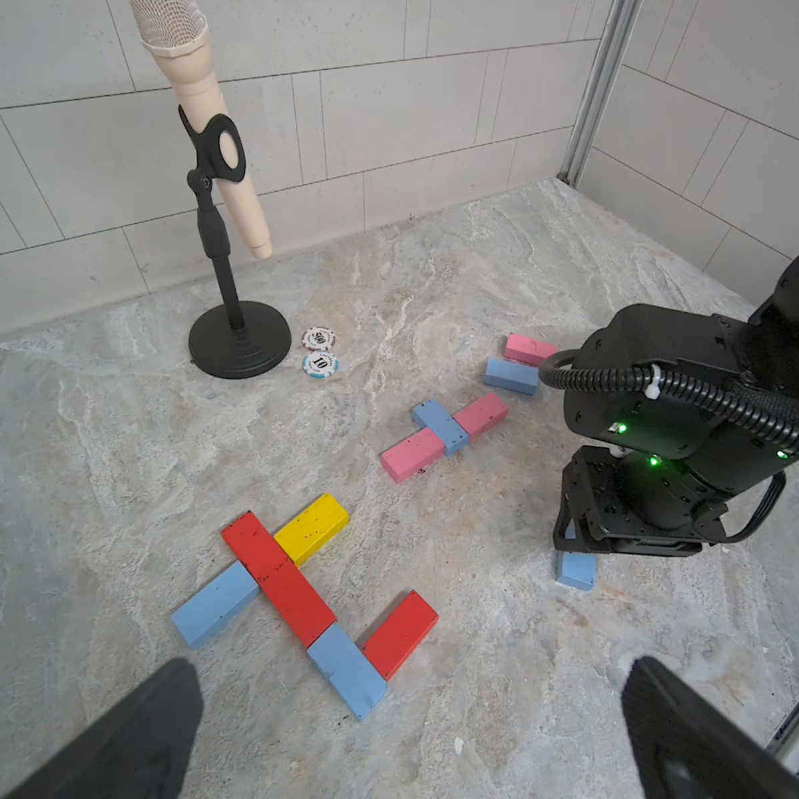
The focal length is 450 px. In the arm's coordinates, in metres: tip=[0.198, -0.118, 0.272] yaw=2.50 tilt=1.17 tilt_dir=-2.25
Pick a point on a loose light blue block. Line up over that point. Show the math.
Loose light blue block: at (577, 574)
Where the gripper would land: (381, 772)
Gap right in the image ≈ 0.164 m
Gap up in the image ≈ 0.126 m
Image right, in the arm's axes = (cos(yaw), sin(yaw)) = (cos(2.50), sin(2.50)) = (-0.801, 0.598)
Image up, in the arm's axes = (-sin(yaw), cos(yaw)) = (-0.598, -0.801)
Move = gap right × image right + gap up × image up = 0.164 × (-0.801, 0.598) + 0.126 × (-0.598, -0.801) = (-0.207, -0.003) m
New position = tip + move = (0.198, -0.118) + (-0.207, -0.003) = (-0.009, -0.121) m
Length of the move = √((-0.207)² + (-0.003)²) = 0.207 m
Already lined up (within 0.02 m)? 0.207 ≥ 0.02, so no
